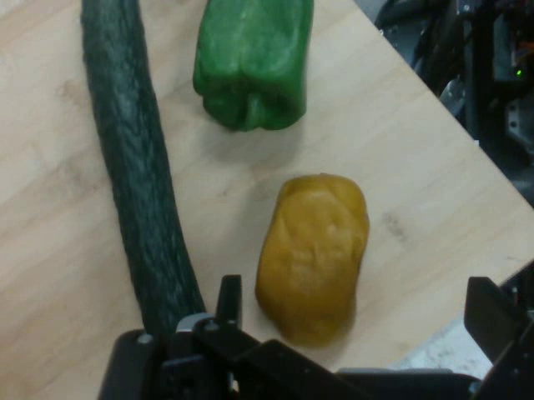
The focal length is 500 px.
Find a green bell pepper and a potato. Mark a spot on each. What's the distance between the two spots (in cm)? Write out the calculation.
Green bell pepper: at (254, 58), depth ~ 27.8 cm
Potato: at (313, 255), depth ~ 26.2 cm
Difference across the image ~ 11.1 cm
Depth difference = 27.8 - 26.2 = 1.6 cm
Straight-line distance = sqrt(difference across the image**2 + depth difference**2) = sqrt(11.1**2 + 1.6**2) = 11.2 cm
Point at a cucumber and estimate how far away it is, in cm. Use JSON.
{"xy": [138, 183], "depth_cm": 28.9}
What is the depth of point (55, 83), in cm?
35.5
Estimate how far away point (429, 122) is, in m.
0.33
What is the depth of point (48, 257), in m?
0.33
